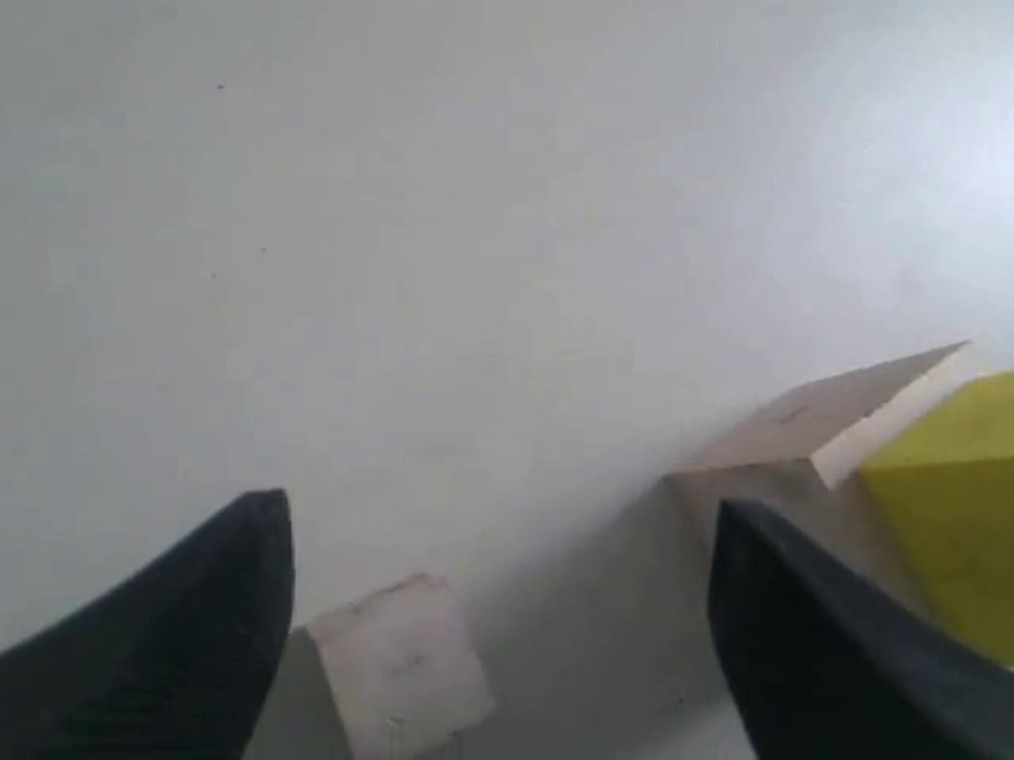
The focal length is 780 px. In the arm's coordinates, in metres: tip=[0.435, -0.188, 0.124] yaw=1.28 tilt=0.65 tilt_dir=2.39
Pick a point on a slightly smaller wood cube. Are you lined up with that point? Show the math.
Slightly smaller wood cube: at (403, 668)
Spot straight below the gripper: (366, 531)
Offset right in the picture ≈ 0.006 m
Offset up in the picture ≈ -0.036 m
Picture right, in the arm's axes = (cos(yaw), sin(yaw)) = (cos(1.28), sin(1.28)) = (0.287, 0.958)
Picture up, in the arm's axes = (-sin(yaw), cos(yaw)) = (-0.958, 0.287)
Move = offset right × picture right + offset up × picture up = 0.006 × (0.287, 0.958) + (-0.036) × (-0.958, 0.287) = (0.036, -0.005) m
Target = tip + move = (0.435, -0.188) + (0.036, -0.005) = (0.471, -0.193) m
Distance to move = √(0.036² + (-0.005)²) = 0.036 m
Lined up (within 0.02 m)? 0.036 ≥ 0.02, so no
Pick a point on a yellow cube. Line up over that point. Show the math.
Yellow cube: at (941, 478)
Spot straight below the gripper: (366, 531)
Offset right in the picture ≈ 0.126 m
Offset up in the picture ≈ 0.015 m
Picture right, in the arm's axes = (cos(yaw), sin(yaw)) = (cos(1.28), sin(1.28)) = (0.287, 0.958)
Picture up, in the arm's axes = (-sin(yaw), cos(yaw)) = (-0.958, 0.287)
Move = offset right × picture right + offset up × picture up = 0.126 × (0.287, 0.958) + 0.015 × (-0.958, 0.287) = (0.022, 0.125) m
Target = tip + move = (0.435, -0.188) + (0.022, 0.125) = (0.457, -0.063) m
Distance to move = √(0.022² + 0.125²) = 0.127 m
Lined up before the move (within 0.02 m)? 0.127 ≥ 0.02, so no
